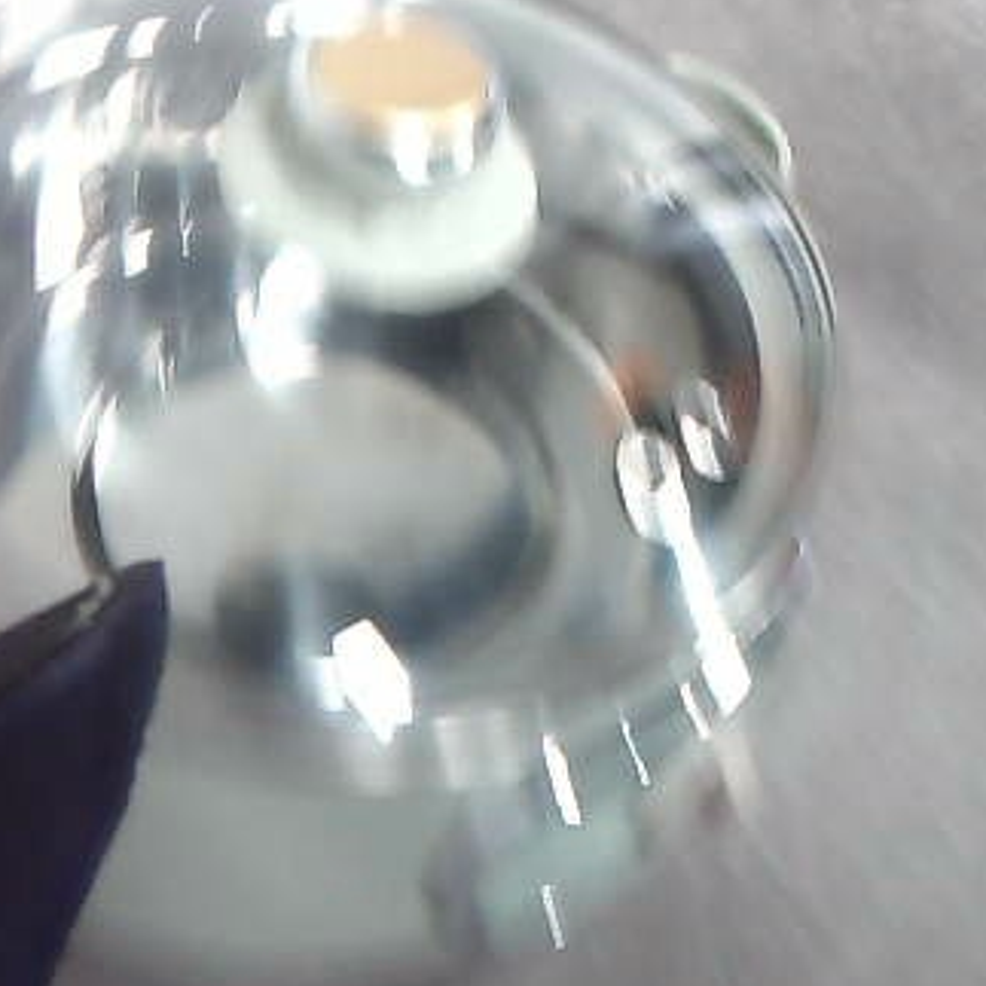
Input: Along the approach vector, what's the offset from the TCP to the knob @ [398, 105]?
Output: Something like 0.174 metres.
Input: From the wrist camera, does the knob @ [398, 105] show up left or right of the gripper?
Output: Easy: left.
